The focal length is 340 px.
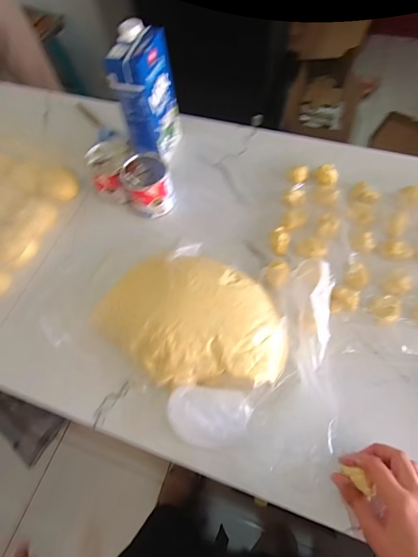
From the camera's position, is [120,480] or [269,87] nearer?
[120,480]

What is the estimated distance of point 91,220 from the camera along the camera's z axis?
1.910ft

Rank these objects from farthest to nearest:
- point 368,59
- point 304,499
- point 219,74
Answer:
point 368,59 > point 219,74 > point 304,499

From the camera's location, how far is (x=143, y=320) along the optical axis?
44.1cm

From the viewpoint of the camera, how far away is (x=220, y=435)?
1.313 ft

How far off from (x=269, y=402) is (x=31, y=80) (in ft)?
4.716

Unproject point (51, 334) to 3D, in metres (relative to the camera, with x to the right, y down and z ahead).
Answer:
(-0.207, 0.074, 0.444)

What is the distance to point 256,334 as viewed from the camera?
435mm

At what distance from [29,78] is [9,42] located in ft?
0.395

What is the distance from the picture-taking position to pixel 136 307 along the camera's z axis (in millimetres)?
451

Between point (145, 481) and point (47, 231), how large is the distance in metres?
0.985

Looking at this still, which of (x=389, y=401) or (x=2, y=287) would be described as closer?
(x=389, y=401)

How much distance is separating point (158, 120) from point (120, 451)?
1103 millimetres

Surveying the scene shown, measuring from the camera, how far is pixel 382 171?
0.580 meters

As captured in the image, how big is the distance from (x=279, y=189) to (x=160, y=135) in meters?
0.228

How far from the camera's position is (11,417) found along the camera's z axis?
47.76 inches

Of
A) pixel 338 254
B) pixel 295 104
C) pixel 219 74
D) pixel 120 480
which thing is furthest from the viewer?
pixel 295 104

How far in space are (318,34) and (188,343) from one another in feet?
5.778

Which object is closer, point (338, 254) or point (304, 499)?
point (304, 499)

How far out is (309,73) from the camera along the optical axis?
5.421 feet

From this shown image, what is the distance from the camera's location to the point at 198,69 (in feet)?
4.118

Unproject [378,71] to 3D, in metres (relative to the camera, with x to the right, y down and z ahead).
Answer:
(0.938, -1.150, 1.874)

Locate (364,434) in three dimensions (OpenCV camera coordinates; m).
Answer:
(0.193, 0.194, 0.419)
